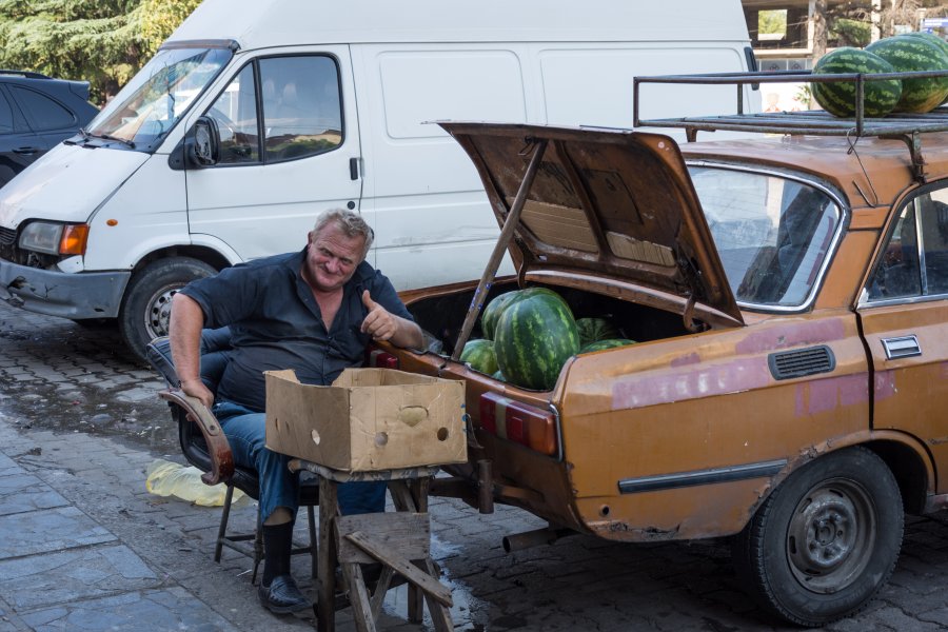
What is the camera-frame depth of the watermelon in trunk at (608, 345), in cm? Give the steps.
Edges: (579, 351), (635, 341)
True size across the line of sight ≈ 22.3 cm
Size in the image = √((635 − 579)² + (351 − 341)²) = 57 px
Focal length ≈ 1210 px
Distance from the camera = focal length × true size ÷ size in the image = 1210 × 22.3 ÷ 57 = 473.4 cm
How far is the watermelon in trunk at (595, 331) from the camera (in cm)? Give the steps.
Edges: (580, 342), (618, 331)
True size across the line of sight ≈ 16.9 cm
Size in the image = √((618 − 580)² + (342 − 331)²) = 40 px
Distance from the camera = focal length × true size ÷ size in the image = 1210 × 16.9 ÷ 40 = 511.2 cm
